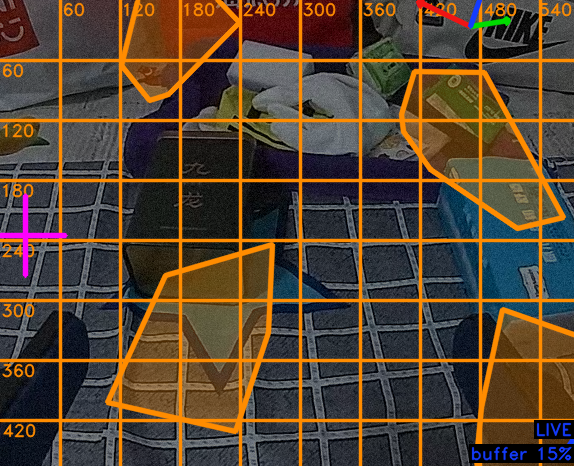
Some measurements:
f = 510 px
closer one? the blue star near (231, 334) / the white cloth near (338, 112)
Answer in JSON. {"result": "blue star"}
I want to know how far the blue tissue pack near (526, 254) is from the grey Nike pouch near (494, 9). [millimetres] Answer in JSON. {"result_mm": 353}
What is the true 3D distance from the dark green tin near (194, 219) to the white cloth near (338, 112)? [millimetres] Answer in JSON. {"result_mm": 170}
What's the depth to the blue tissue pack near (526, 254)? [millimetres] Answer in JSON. {"result_mm": 313}
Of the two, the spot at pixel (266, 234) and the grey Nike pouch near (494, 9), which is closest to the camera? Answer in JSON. {"result": "spot at pixel (266, 234)"}
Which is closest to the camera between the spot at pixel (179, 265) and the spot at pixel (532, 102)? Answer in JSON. {"result": "spot at pixel (179, 265)"}
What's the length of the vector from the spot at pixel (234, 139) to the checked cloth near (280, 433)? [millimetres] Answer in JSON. {"result_mm": 220}
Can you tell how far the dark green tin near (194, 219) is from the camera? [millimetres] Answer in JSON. {"result_mm": 327}
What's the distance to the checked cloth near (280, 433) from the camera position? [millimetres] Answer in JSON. {"result_mm": 287}
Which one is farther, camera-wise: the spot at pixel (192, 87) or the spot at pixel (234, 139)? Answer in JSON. {"result": "spot at pixel (192, 87)"}
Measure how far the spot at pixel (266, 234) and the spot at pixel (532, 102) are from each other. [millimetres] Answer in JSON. {"result_mm": 386}
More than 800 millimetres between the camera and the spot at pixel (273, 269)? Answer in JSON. {"result": false}
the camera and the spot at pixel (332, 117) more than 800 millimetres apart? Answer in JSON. {"result": false}
